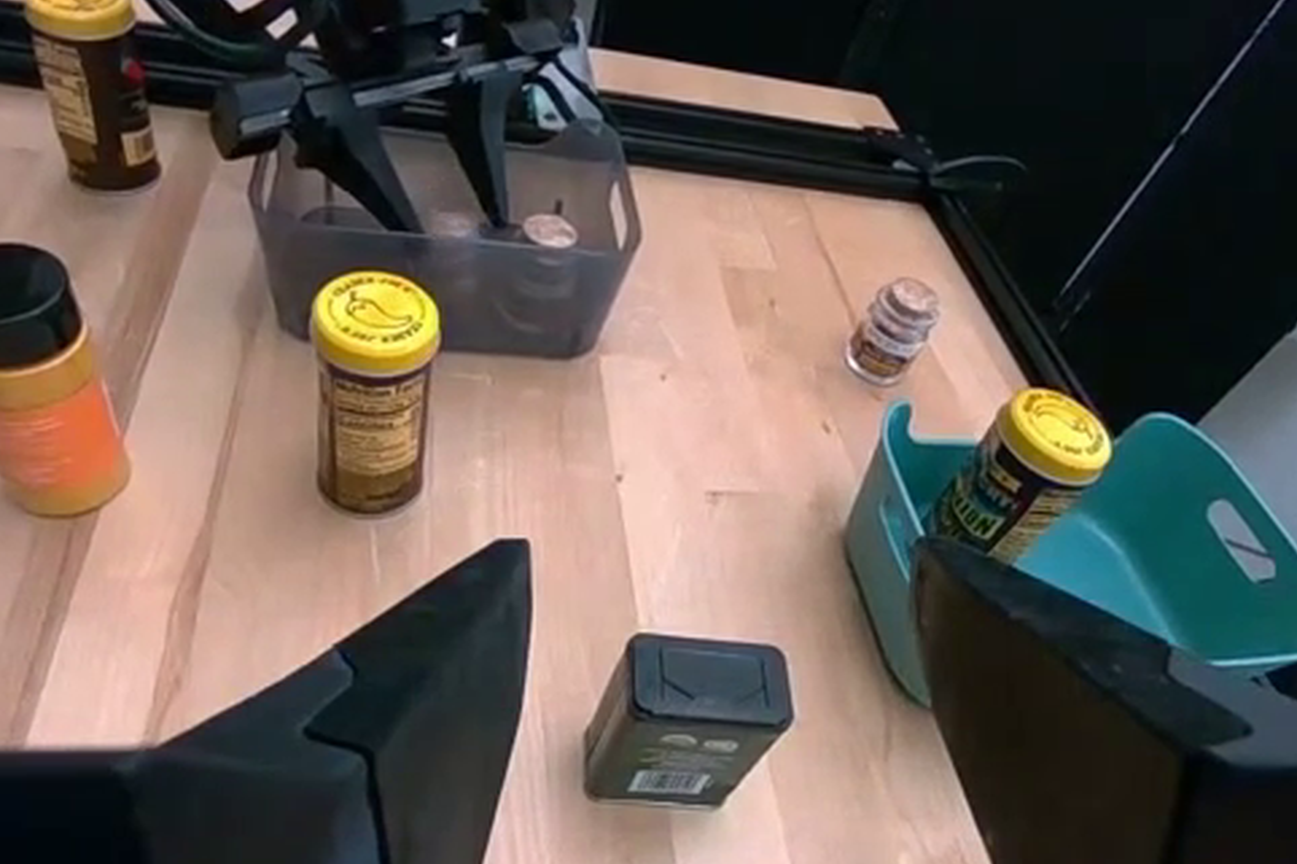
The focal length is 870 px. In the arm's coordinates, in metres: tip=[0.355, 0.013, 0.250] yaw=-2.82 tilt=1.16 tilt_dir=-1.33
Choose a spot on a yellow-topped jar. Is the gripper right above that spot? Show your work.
Yellow-topped jar: pixel (375, 310)
Where the gripper would land: below the picture
Error right in the picture ≈ -0.090 m
Error up in the picture ≈ 0.206 m
Picture right, in the arm's axes = (cos(yaw), sin(yaw)) = (cos(-2.82), sin(-2.82)) = (-0.949, -0.316)
Picture up, in the arm's axes = (-sin(yaw), cos(yaw)) = (0.316, -0.949)
Move = error right × picture right + error up × picture up = -0.090 × (-0.949, -0.316) + 0.206 × (0.316, -0.949) = (0.151, -0.167) m
New position = tip + move = (0.355, 0.013) + (0.151, -0.167) = (0.506, -0.154) m
Length of the move = √(0.151² + (-0.167)²) = 0.225 m
Lined up (within 0.02 m)? 0.225 ≥ 0.02, so no
